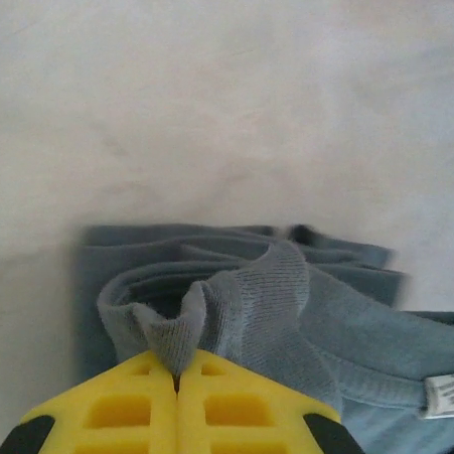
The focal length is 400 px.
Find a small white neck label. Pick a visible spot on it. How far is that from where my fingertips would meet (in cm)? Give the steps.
Where the fingertips would meet: at (177, 372), depth ≈ 9.3 cm
Small white neck label: at (452, 393), depth ≈ 13.9 cm
Ahead = object depth - fingertip depth = 13.9 - 9.3 = 4.6 cm
Right of the fingertips ≈ 9.8 cm
Down from the fingertips ≈ 2.5 cm
Distance = √(ahead² + right² + down²) = √(4.6² + 9.8² + 2.5²) = 11.1 cm
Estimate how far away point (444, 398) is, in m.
0.137
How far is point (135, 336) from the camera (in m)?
0.099
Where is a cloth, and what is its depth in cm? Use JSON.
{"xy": [291, 311], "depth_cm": 11.3}
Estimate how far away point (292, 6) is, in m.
0.200
